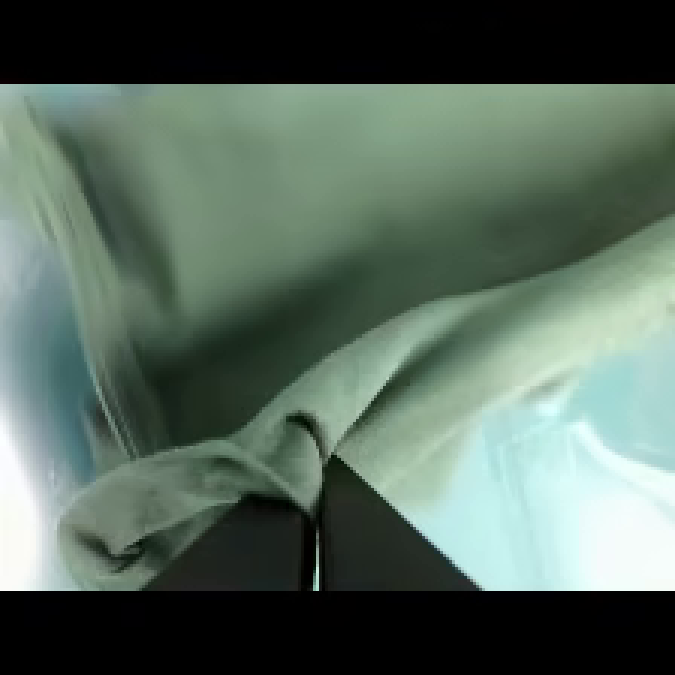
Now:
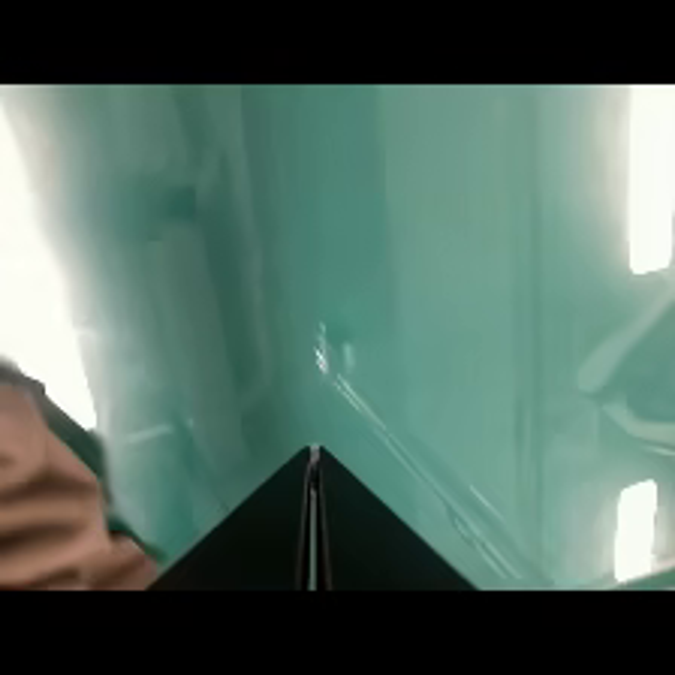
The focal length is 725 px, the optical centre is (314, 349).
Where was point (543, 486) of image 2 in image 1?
out of view
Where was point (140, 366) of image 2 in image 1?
out of view
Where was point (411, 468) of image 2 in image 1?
out of view
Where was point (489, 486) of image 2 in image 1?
out of view
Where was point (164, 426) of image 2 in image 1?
out of view
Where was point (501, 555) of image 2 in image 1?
out of view
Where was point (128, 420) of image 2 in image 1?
out of view
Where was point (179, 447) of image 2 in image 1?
out of view
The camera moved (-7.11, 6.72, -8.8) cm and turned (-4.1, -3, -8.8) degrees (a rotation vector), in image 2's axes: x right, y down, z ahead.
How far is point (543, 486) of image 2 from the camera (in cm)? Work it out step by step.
In image 1: out of view, so can't triangulate
Depth ≈ 47.1 cm
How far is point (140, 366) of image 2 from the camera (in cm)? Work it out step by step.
In image 1: out of view, so can't triangulate
Depth ≈ 36.8 cm
